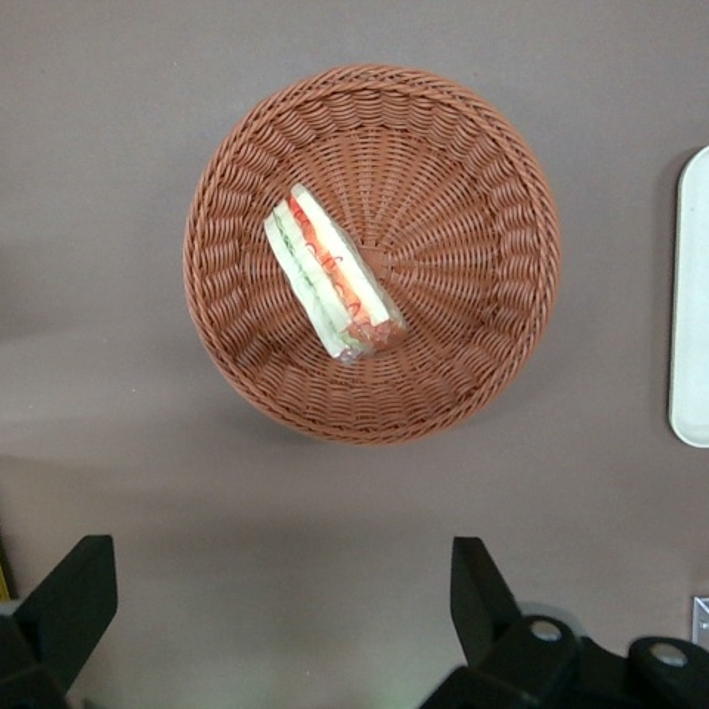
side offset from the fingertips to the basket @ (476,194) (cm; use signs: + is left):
-13
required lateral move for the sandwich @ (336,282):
right
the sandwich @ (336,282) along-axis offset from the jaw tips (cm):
25
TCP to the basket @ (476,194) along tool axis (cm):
33
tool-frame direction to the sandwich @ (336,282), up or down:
up
